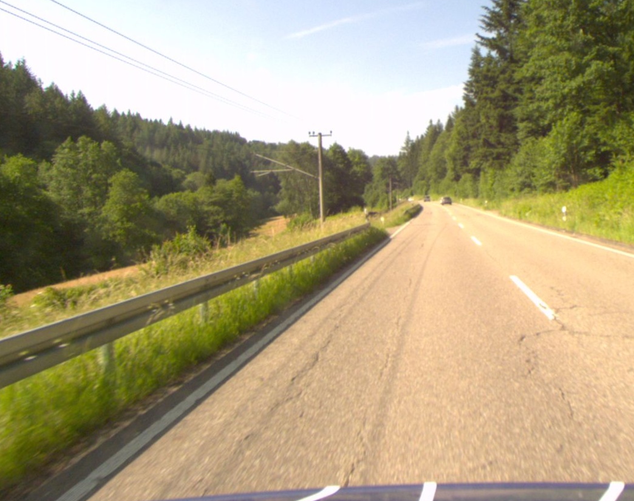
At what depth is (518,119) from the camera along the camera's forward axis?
64.9 meters

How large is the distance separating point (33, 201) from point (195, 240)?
4504cm

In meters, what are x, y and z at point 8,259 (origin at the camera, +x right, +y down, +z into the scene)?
(-35.53, 0.65, 76.48)

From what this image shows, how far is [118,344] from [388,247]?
1520 centimetres

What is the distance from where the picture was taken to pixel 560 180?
4690 cm

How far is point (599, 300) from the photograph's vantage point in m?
8.16

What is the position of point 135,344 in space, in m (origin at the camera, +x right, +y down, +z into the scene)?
(-1.54, 0.83, 5.60)

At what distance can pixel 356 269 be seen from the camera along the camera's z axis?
14.1m

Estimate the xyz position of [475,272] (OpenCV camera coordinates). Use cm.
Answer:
(369, 52, 1214)

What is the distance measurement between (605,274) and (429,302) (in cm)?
465

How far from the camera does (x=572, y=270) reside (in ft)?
37.9

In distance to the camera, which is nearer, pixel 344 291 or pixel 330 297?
pixel 330 297

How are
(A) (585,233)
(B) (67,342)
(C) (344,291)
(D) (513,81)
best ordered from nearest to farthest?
(B) (67,342), (C) (344,291), (A) (585,233), (D) (513,81)

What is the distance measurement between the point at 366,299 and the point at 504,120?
66.3 meters

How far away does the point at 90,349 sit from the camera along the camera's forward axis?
508 centimetres

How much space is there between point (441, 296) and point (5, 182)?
75.0m

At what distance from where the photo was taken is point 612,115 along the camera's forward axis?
129 feet

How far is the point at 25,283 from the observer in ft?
272

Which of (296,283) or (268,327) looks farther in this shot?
(296,283)

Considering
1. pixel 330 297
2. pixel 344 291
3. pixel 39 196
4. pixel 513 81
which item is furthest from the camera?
pixel 39 196

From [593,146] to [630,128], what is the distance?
11.6m

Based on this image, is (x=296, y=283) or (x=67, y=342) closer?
(x=67, y=342)

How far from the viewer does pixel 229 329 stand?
7175mm
